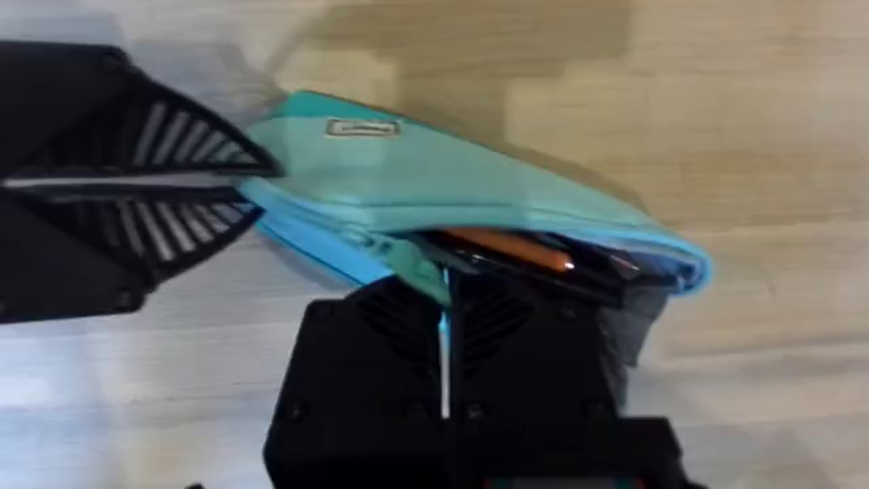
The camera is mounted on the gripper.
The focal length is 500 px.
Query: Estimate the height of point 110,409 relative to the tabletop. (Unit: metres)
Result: 0.000
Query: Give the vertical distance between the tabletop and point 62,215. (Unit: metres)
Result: 0.114
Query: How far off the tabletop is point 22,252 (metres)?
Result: 0.123
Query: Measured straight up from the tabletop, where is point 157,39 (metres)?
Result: 0.000
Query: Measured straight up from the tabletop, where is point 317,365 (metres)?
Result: 0.173
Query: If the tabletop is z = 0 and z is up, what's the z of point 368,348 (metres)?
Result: 0.168
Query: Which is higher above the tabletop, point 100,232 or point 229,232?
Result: point 100,232
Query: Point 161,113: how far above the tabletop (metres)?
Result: 0.093
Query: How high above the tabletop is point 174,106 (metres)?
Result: 0.091
